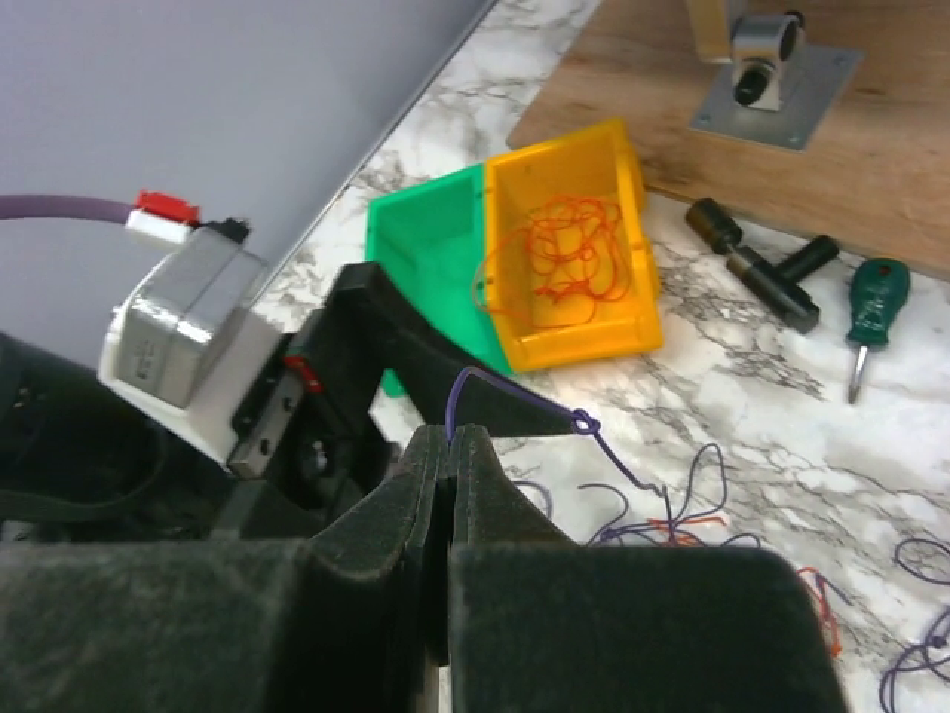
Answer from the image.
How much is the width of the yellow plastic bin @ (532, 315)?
11.9 centimetres
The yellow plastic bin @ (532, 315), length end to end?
18.2 centimetres
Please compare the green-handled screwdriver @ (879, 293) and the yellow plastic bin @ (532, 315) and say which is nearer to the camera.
The green-handled screwdriver
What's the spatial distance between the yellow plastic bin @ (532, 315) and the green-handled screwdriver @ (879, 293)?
25.1 centimetres
